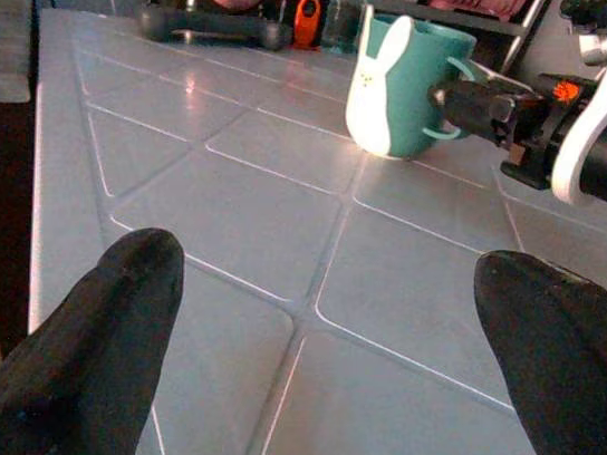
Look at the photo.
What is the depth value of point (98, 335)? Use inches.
2.5
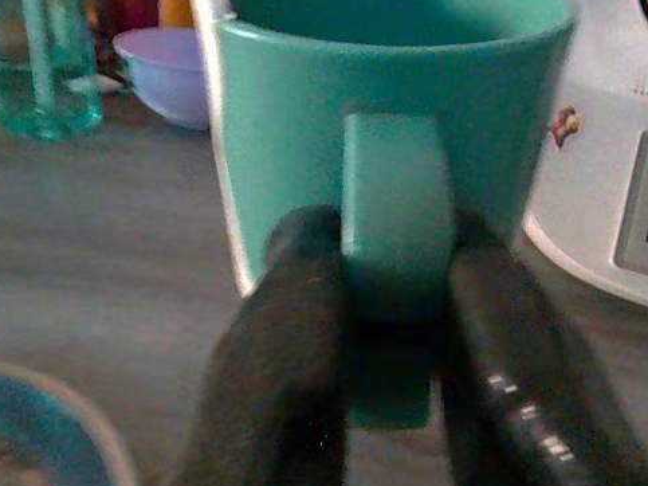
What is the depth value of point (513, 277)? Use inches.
2.7
